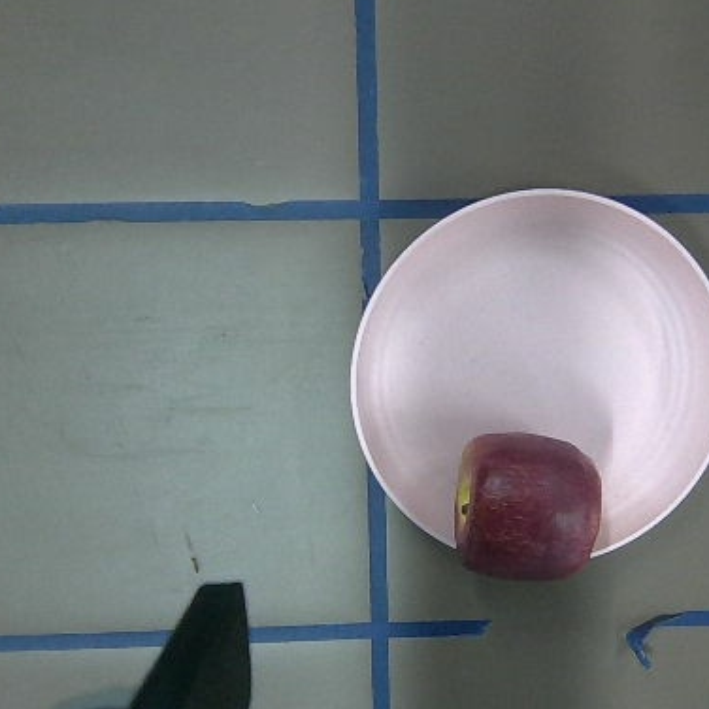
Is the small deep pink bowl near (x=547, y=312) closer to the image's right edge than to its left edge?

yes

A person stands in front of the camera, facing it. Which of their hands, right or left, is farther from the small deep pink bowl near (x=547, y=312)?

right

